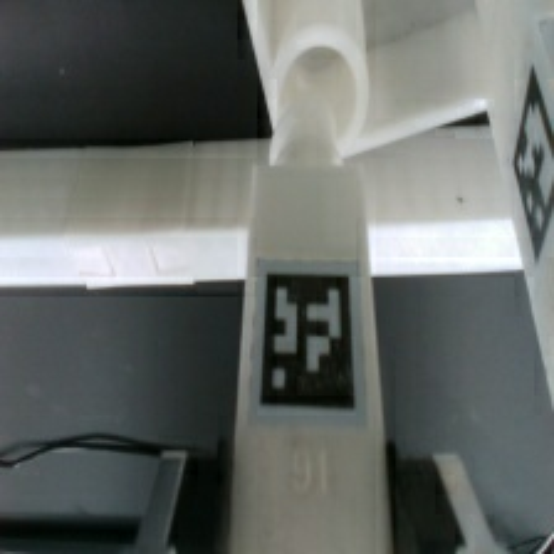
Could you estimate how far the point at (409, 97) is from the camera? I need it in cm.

14.8 cm

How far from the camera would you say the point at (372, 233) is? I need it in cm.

16.0 cm

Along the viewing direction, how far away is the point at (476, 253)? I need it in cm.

16.4 cm

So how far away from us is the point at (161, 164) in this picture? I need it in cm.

17.5 cm

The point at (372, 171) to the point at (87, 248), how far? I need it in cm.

12.3 cm

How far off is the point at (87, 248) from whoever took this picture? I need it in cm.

16.8 cm

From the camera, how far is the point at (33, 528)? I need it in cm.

45.9 cm

